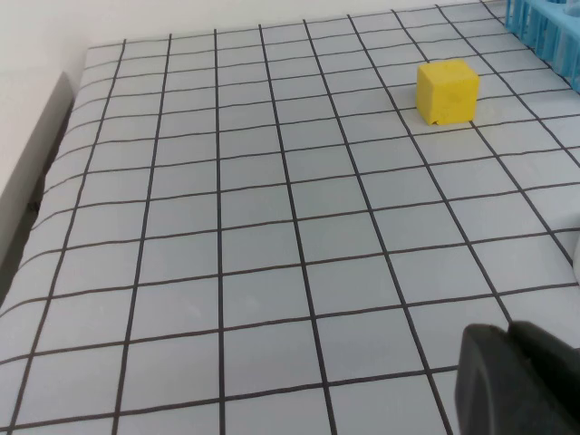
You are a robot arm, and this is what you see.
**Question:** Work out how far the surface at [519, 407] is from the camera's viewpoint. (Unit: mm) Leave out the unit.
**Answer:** 80

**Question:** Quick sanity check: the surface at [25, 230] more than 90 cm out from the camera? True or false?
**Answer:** False.

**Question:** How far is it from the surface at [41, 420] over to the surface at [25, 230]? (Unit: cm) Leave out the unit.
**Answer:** 25.9

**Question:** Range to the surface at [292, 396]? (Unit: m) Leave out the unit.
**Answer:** 0.256

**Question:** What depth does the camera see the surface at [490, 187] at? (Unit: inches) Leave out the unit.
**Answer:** 14.5

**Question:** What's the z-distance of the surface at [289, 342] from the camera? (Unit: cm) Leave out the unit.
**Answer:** 28.0

